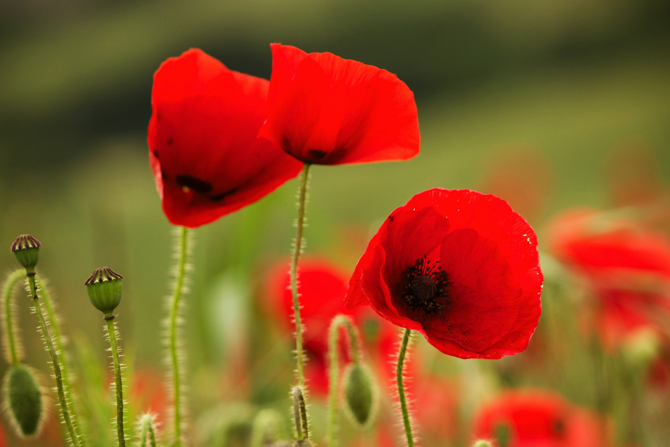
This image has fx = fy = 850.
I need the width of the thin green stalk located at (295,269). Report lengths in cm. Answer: Approximately 0.2 cm
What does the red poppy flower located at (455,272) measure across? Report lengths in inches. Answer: Approximately 2.3 in
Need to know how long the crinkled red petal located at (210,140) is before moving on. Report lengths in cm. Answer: Approximately 6.1 cm
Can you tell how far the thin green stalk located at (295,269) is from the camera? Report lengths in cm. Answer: Approximately 26.8 cm
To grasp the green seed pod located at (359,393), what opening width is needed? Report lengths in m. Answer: Approximately 0.011 m
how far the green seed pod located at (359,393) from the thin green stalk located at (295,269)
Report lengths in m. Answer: Approximately 0.063 m
